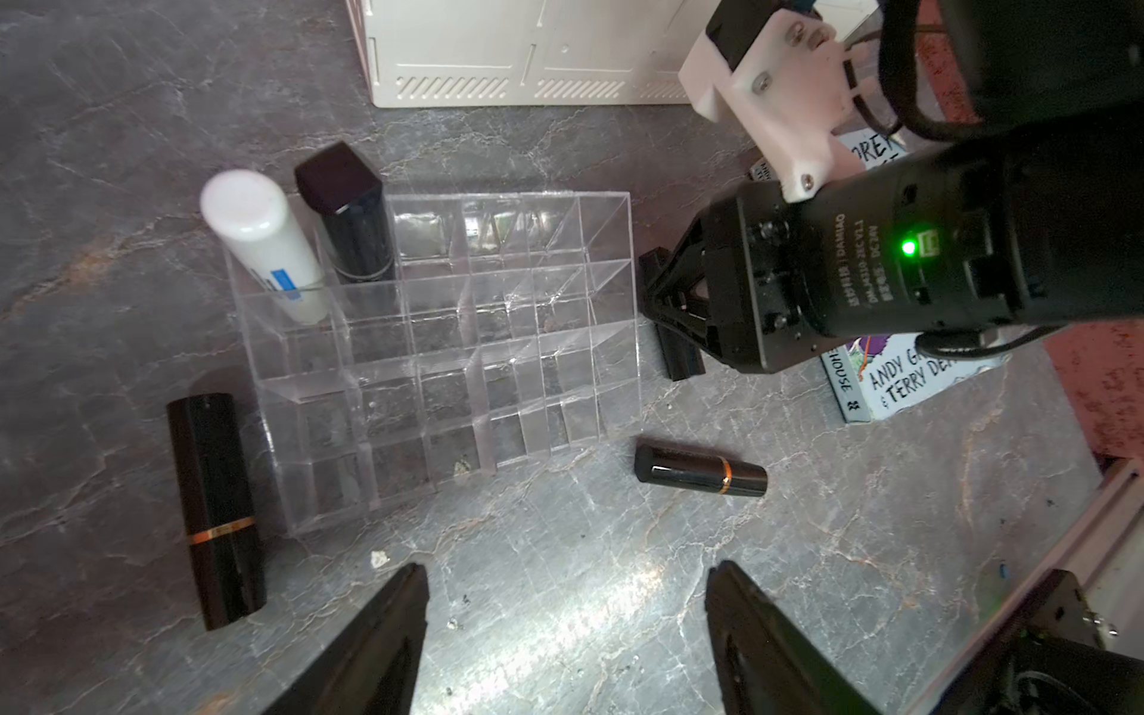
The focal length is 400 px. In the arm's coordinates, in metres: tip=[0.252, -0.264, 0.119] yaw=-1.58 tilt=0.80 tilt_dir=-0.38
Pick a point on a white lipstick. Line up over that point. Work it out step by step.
White lipstick: pixel (263, 248)
Going straight down, the gripper lands at: (488, 524)
Gap right in the image ≈ -0.079 m
Gap up in the image ≈ 0.077 m
Image right, in the arm's axes = (cos(yaw), sin(yaw)) = (cos(-1.58), sin(-1.58)) = (-0.009, -1.000)
Image up, in the arm's axes = (-sin(yaw), cos(yaw)) = (1.000, -0.009)
Move = gap right × image right + gap up × image up = -0.079 × (-0.009, -1.000) + 0.077 × (1.000, -0.009) = (0.078, 0.078) m
New position = tip + move = (0.252, -0.264) + (0.078, 0.078) = (0.330, -0.186) m
Length of the move = √(0.078² + 0.078²) = 0.110 m
Lined up to begin with (within 0.02 m)? 0.110 ≥ 0.02, so no
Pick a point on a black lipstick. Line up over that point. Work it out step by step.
Black lipstick: pixel (350, 210)
Going straight down, the gripper lands at: (488, 524)
Gap right in the image ≈ -0.057 m
Gap up in the image ≈ 0.085 m
Image right, in the arm's axes = (cos(yaw), sin(yaw)) = (cos(-1.58), sin(-1.58)) = (-0.009, -1.000)
Image up, in the arm's axes = (-sin(yaw), cos(yaw)) = (1.000, -0.009)
Move = gap right × image right + gap up × image up = -0.057 × (-0.009, -1.000) + 0.085 × (1.000, -0.009) = (0.086, 0.056) m
New position = tip + move = (0.252, -0.264) + (0.086, 0.056) = (0.338, -0.208) m
Length of the move = √(0.086² + 0.056²) = 0.103 m
Lined up to begin with (within 0.02 m)? 0.103 ≥ 0.02, so no
